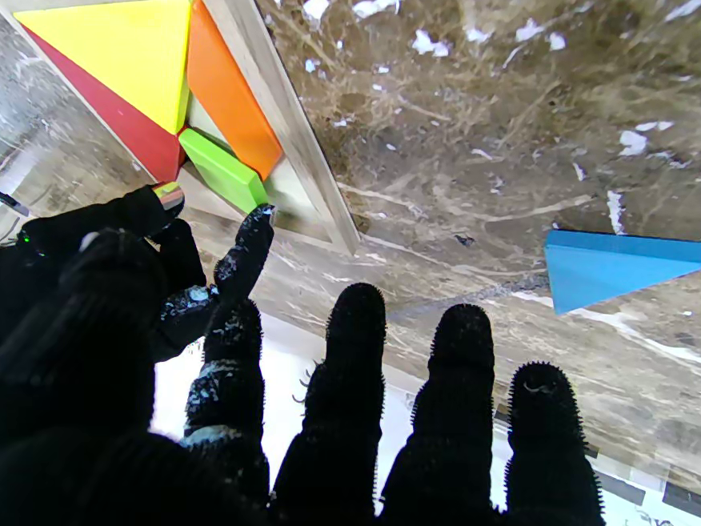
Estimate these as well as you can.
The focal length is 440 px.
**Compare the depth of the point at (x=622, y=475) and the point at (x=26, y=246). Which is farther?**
The point at (x=622, y=475)

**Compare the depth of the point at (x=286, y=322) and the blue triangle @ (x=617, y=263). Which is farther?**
The point at (x=286, y=322)

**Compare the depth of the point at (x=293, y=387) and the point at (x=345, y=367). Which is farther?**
The point at (x=293, y=387)

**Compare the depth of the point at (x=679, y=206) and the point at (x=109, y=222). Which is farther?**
The point at (x=109, y=222)

